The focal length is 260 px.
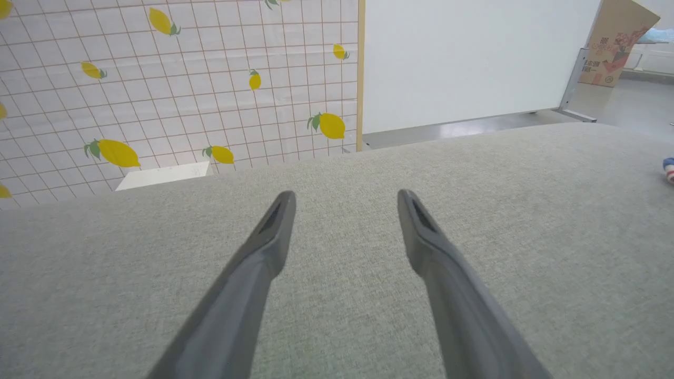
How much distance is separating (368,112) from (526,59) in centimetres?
76.3

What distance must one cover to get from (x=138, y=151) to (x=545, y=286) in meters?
0.876

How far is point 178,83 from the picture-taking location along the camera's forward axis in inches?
25.15

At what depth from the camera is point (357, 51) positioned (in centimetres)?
72.2

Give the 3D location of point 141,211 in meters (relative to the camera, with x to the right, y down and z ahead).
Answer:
(-0.167, 0.028, 0.218)

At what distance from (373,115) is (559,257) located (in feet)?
3.064

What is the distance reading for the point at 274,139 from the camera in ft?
2.586

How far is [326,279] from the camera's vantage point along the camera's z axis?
150 mm

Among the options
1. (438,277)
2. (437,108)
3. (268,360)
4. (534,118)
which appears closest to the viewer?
(438,277)

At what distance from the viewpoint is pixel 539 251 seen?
163mm

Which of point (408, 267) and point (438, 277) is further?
point (408, 267)

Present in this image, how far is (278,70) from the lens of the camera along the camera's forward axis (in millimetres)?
689

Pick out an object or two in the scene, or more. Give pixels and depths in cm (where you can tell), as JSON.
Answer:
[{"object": "lemon-patterned sheet", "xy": [158, 79], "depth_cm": 62.2}, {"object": "garment", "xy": [668, 169]}, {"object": "cardboard box", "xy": [613, 42]}, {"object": "white panel", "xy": [474, 52], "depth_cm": 102.1}]

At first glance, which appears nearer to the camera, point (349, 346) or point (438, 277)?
point (438, 277)

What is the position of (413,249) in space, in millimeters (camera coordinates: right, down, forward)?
(28, 25, 93)

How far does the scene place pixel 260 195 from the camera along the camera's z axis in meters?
0.231

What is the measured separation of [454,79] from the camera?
41.75 inches

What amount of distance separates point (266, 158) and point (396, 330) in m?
0.742
